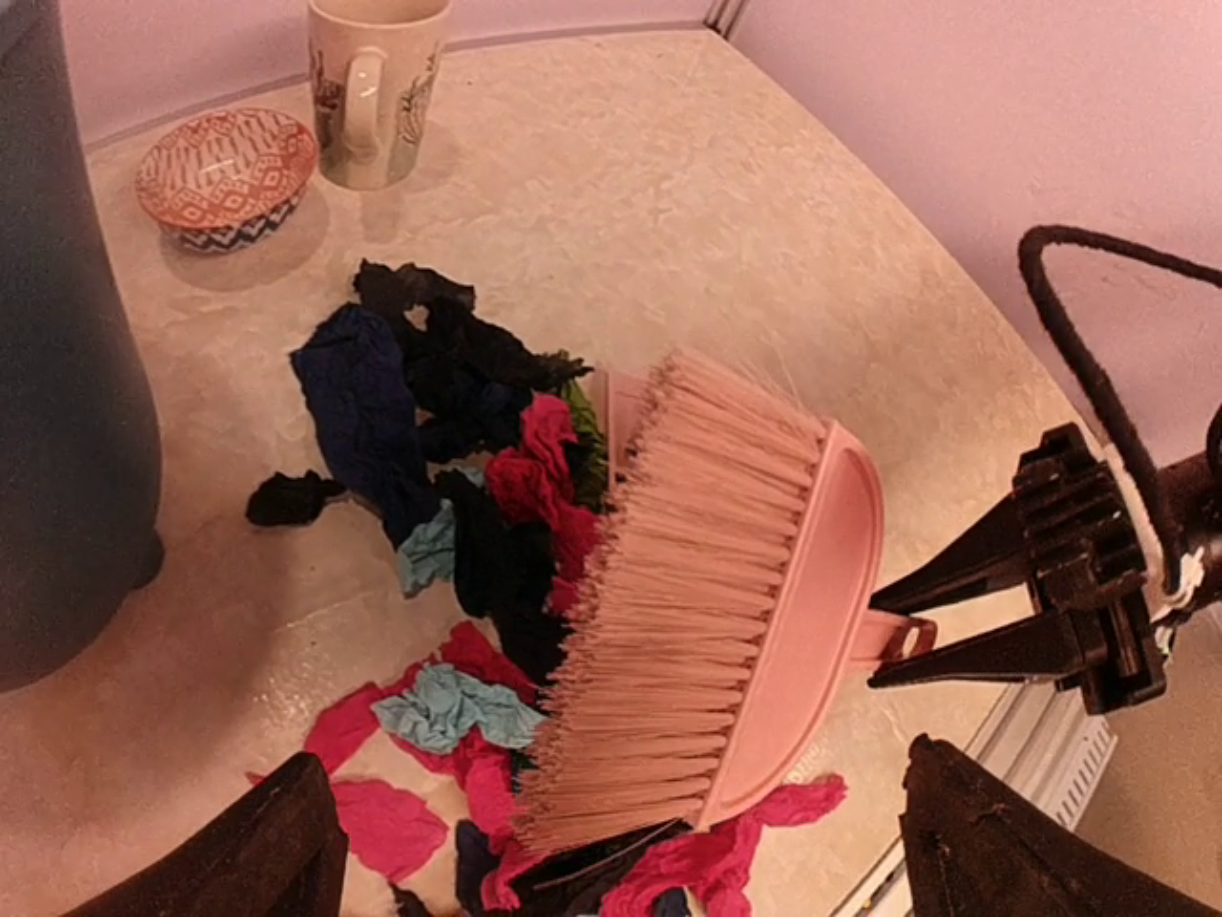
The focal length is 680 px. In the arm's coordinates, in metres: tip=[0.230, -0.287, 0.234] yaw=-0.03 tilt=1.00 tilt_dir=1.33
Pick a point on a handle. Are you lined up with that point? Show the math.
Handle: pixel (884, 631)
Going straight down, the gripper lands at: (549, 797)
Offset right in the image ≈ 0.126 m
Offset up in the image ≈ 0.053 m
Image right, in the arm's axes = (cos(yaw), sin(yaw)) = (cos(-0.03), sin(-0.03)) = (1.000, -0.030)
Image up, in the arm's axes = (-sin(yaw), cos(yaw)) = (0.030, 1.000)
Move = offset right × image right + offset up × image up = 0.126 × (1.000, -0.030) + 0.053 × (0.030, 1.000) = (0.128, 0.049) m
Target = tip + move = (0.230, -0.287) + (0.128, 0.049) = (0.358, -0.238) m
Distance to move = √(0.128² + 0.049²) = 0.137 m
Lined up (within 0.02 m)? 0.137 ≥ 0.02, so no
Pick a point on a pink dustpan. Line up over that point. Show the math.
Pink dustpan: pixel (837, 635)
Going straight down, the gripper lands at: (549, 797)
Offset right in the image ≈ 0.096 m
Offset up in the image ≈ 0.048 m
Image right, in the arm's axes = (cos(yaw), sin(yaw)) = (cos(-0.03), sin(-0.03)) = (1.000, -0.030)
Image up, in the arm's axes = (-sin(yaw), cos(yaw)) = (0.030, 1.000)
Move = offset right × image right + offset up × image up = 0.096 × (1.000, -0.030) + 0.048 × (0.030, 1.000) = (0.097, 0.045) m
Target = tip + move = (0.230, -0.287) + (0.097, 0.045) = (0.327, -0.242) m
Distance to move = √(0.097² + 0.045²) = 0.107 m
Lined up before the move (within 0.02 m)? 0.107 ≥ 0.02, so no
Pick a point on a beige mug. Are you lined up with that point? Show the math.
Beige mug: pixel (375, 48)
Going straight down, the gripper lands at: (549, 797)
Offset right in the image ≈ -0.109 m
Offset up in the image ≈ 0.364 m
Image right, in the arm's axes = (cos(yaw), sin(yaw)) = (cos(-0.03), sin(-0.03)) = (1.000, -0.030)
Image up, in the arm's axes = (-sin(yaw), cos(yaw)) = (0.030, 1.000)
Move = offset right × image right + offset up × image up = -0.109 × (1.000, -0.030) + 0.364 × (0.030, 1.000) = (-0.098, 0.367) m
Target = tip + move = (0.230, -0.287) + (-0.098, 0.367) = (0.132, 0.080) m
Distance to move = √((-0.098)² + 0.367²) = 0.380 m
Lined up (within 0.02 m)? 0.380 ≥ 0.02, so no
